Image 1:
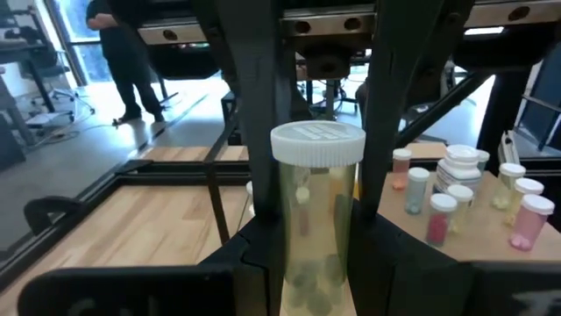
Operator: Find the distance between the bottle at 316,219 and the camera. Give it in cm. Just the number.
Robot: 8.0
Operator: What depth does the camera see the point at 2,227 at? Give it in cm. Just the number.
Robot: 187.5
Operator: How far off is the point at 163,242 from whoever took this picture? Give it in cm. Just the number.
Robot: 44.2
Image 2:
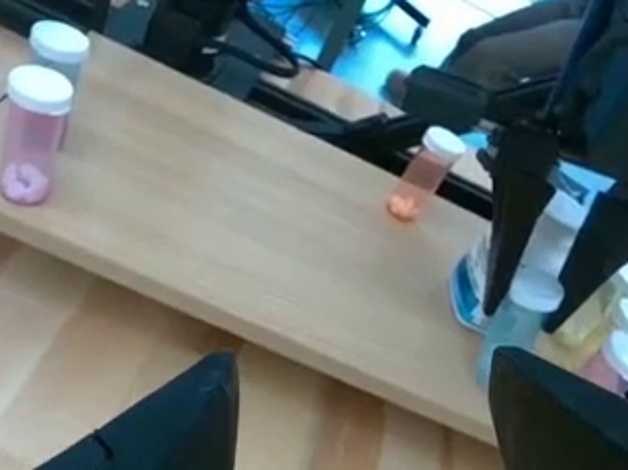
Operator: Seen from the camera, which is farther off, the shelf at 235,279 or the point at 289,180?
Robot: point at 289,180
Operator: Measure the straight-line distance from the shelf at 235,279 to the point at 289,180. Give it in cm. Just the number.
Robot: 10.3
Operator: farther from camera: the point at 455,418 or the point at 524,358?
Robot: point at 455,418
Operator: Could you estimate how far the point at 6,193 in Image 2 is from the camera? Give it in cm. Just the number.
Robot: 30.6
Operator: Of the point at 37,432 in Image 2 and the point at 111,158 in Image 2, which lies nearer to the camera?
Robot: point at 37,432 in Image 2
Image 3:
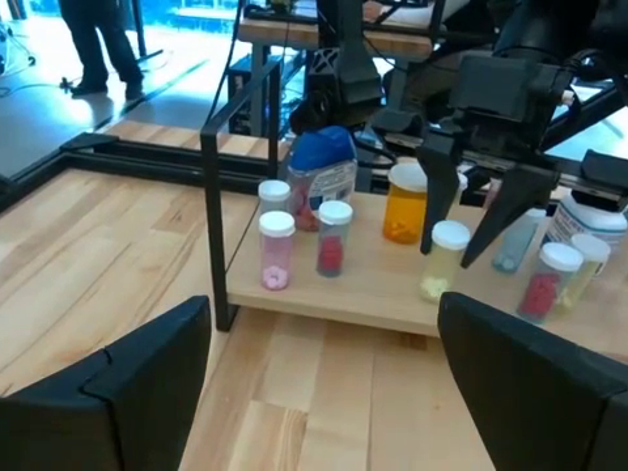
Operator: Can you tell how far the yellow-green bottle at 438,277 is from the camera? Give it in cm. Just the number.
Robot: 33.7
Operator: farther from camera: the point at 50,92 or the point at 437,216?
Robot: point at 50,92
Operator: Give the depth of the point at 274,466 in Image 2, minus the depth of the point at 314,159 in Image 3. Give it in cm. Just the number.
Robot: -6.7
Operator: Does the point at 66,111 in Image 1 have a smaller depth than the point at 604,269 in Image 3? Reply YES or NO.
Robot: NO
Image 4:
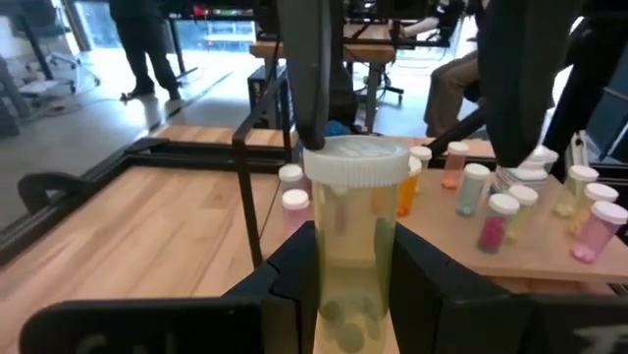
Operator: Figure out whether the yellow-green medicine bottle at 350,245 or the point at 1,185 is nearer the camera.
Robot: yellow-green medicine bottle at 350,245
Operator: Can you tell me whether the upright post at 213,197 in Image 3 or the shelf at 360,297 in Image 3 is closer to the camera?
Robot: upright post
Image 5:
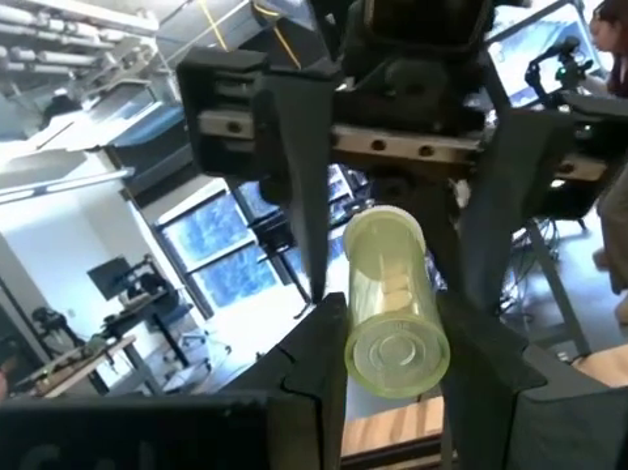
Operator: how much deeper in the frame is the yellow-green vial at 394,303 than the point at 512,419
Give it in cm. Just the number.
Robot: 3.4
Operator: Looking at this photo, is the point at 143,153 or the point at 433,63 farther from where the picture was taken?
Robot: point at 143,153
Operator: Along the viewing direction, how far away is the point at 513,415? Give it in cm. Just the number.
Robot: 5.8
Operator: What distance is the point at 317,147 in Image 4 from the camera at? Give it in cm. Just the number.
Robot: 8.1
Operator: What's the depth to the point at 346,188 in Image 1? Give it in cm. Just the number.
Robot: 8.0
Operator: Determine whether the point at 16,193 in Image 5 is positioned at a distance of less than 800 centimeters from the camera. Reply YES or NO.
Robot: YES
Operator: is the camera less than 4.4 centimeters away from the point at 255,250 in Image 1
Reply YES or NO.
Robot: NO
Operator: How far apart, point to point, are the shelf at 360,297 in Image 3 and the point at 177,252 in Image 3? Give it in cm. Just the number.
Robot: 21.1
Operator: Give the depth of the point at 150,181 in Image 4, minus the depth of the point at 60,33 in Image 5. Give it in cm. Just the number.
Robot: -242.8
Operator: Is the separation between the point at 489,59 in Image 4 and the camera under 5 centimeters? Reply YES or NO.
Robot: NO
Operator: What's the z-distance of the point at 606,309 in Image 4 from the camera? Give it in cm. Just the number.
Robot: 3.4
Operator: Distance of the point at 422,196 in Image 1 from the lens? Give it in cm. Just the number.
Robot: 38.4
